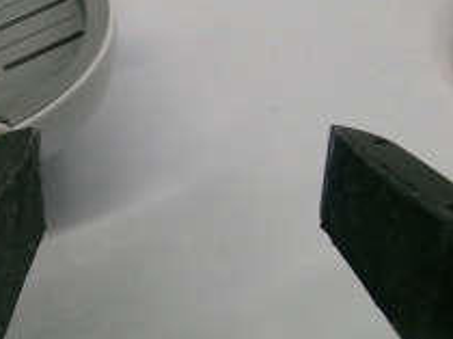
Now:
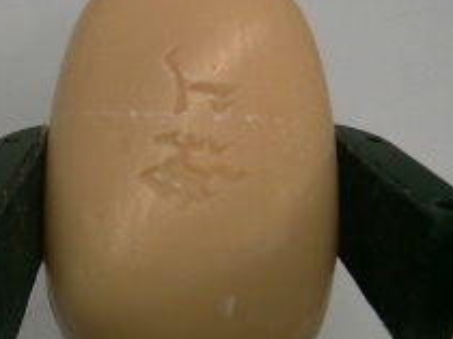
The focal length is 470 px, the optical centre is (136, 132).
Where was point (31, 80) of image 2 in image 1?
out of view
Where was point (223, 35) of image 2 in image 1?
out of view
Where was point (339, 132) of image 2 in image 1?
on the gripper
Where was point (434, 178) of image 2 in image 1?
on the gripper
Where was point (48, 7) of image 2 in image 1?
out of view
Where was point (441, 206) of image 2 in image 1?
on the gripper
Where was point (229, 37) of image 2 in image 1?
out of view
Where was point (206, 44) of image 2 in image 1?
out of view
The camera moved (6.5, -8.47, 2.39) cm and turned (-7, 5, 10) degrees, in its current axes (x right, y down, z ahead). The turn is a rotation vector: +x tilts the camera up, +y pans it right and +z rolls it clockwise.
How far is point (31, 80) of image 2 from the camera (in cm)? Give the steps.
In image 1: out of view, so can't triangulate
Estimated depth ~ 19.8 cm
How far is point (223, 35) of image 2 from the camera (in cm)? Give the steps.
In image 1: out of view, so can't triangulate
Estimated depth ~ 8.4 cm
